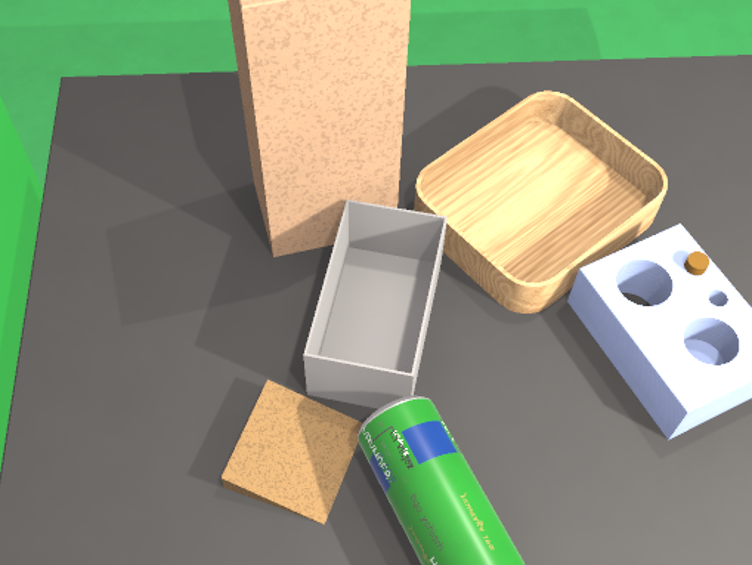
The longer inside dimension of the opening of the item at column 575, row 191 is 14.6 cm.
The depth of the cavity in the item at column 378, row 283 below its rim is 5.3 cm.
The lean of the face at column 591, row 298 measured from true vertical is 1 deg.
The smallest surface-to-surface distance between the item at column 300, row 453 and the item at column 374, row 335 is 0.7 cm.
